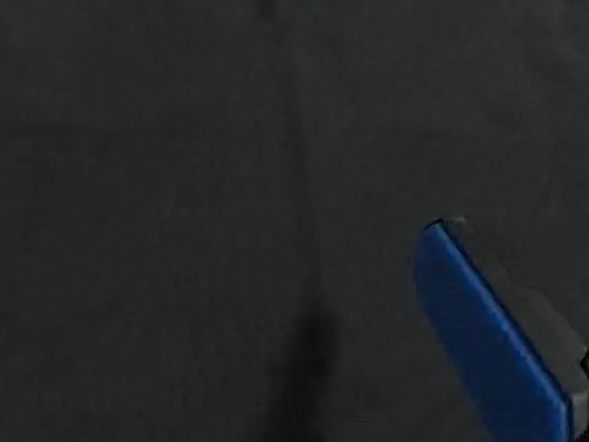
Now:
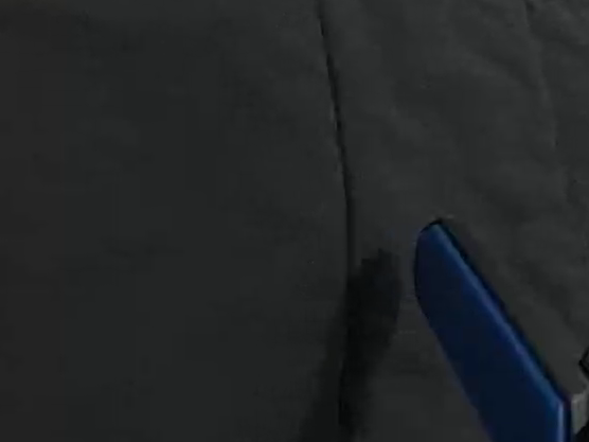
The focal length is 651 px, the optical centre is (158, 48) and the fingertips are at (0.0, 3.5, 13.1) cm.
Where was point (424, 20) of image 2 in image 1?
[403, 82]
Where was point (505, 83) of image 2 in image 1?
[493, 130]
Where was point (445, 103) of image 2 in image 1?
[430, 160]
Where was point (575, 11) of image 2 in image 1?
[581, 43]
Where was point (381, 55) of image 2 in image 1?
[362, 124]
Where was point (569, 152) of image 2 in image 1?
[568, 188]
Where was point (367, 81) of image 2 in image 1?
[336, 153]
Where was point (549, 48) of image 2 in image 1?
[547, 87]
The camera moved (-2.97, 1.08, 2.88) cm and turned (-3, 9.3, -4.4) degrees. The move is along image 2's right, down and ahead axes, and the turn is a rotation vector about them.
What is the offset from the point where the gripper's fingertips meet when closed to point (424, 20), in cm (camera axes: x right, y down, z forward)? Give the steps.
In image 1: (403, 82)
Lens distortion: noticeable, but triangulation still works here
Without the rotation = (403, 82) rotated by (3, -9.3, 4.4) degrees = (286, 61)
Shift in x = 286 - 424 = -138 px
Pixels from centre = 286 - 158 = 128 px
Depth = (focal length · move right - pixels from centre · move ahead) / shift = (651 · (-2.97) - 128 · 2.88) / (-138) = (-1933.47 - 368.64) / (-138) = -2302.11 / (-138) = 16.7 cm
Right of the camera ≈ 7.2 cm
Down from the camera ≈ -0.7 cm
Offset = (right, down, depth) - fingertips = (7.2, -0.7, 16.7) - (0.0, 3.5, 13.1) = (7.2, -4.2, 3.6) cm
Would closing now pinch that exact spot? no
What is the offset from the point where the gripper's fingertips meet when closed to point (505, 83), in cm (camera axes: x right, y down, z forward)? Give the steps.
In image 1: (493, 130)
Lens distortion: noticeable, but triangulation still works here
Without the rotation = (493, 130) rotated by (3, -9.3, 4.4) degrees = (362, 111)
Shift in x = 362 - 505 = -143 px
Pixels from centre = 362 - 158 = 204 px
Depth = (focal length · move right - pixels from centre · move ahead) / shift = (651 · (-2.97) - 204 · 2.88) / (-143) = (-1933.47 - 587.52) / (-143) = -2520.99 / (-143) = 17.6 cm
Right of the camera ≈ 10.5 cm
Down from the camera ≈ 1.1 cm
Offset = (right, down, depth) - fingertips = (10.5, 1.1, 17.6) - (0.0, 3.5, 13.1) = (10.5, -2.4, 4.5) cm
Would closing now pinch that exact spot? no
